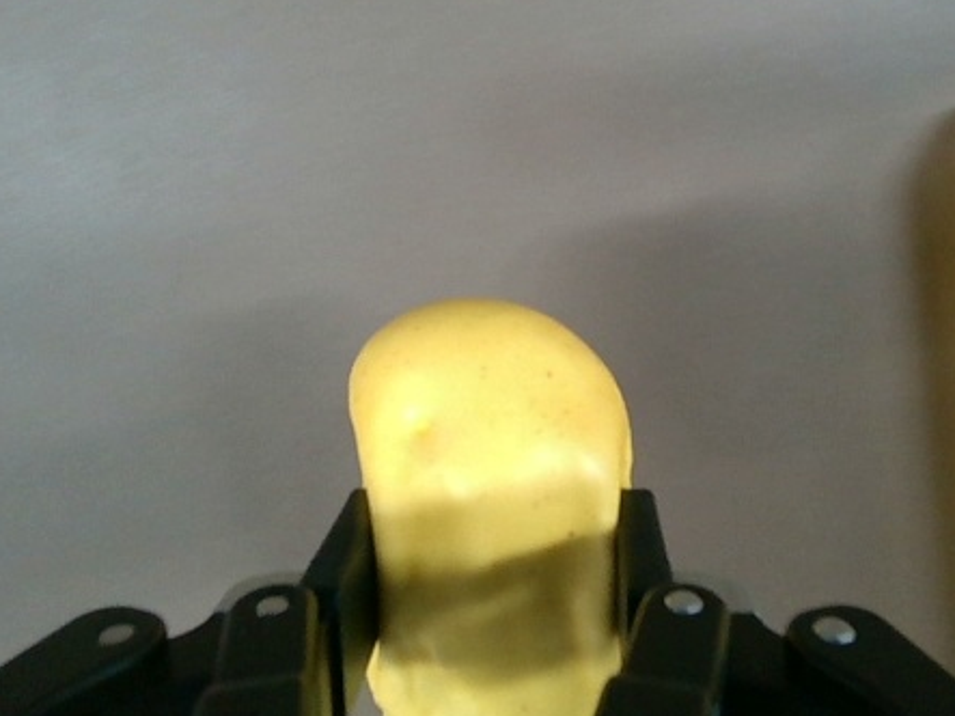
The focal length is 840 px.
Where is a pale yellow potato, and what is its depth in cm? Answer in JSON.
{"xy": [488, 417], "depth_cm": 14.3}
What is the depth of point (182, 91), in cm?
26.3
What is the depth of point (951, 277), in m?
0.290
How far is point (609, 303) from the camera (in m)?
0.283
